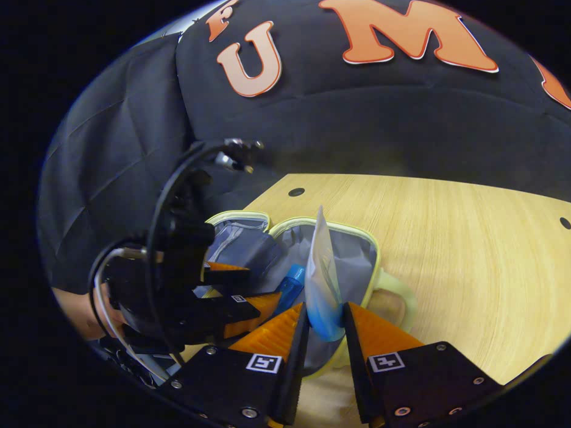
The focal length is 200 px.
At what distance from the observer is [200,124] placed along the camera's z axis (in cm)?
73.0

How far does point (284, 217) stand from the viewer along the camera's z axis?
526mm

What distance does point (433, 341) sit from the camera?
0.480 ft

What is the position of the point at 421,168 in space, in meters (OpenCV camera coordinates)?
(0.347, -0.143, 0.407)

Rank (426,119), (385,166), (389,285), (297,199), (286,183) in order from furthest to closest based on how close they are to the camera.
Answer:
(286,183)
(297,199)
(385,166)
(426,119)
(389,285)

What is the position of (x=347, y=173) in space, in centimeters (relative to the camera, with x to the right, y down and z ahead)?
(18.7, -14.3, 56.8)

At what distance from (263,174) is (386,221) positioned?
52.0 cm

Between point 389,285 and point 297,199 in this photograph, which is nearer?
point 389,285

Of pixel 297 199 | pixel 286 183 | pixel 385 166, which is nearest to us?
pixel 385 166

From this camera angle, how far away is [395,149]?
414 mm

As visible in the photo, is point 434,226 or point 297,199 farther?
point 297,199

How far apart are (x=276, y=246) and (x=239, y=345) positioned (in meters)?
0.283

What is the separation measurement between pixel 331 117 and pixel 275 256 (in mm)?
407

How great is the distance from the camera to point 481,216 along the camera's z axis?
26.6 cm

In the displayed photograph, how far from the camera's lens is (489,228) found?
0.235 m

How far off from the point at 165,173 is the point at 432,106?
88.9 cm

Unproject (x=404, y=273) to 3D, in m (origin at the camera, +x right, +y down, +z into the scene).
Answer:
(0.192, 0.111, 0.263)

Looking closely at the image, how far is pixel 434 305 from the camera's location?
192 millimetres

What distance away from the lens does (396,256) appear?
0.972ft

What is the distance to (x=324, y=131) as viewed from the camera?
490 millimetres

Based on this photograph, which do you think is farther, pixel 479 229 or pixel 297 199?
pixel 297 199

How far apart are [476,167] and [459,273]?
32.1 cm

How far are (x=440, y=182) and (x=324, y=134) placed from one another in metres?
0.362
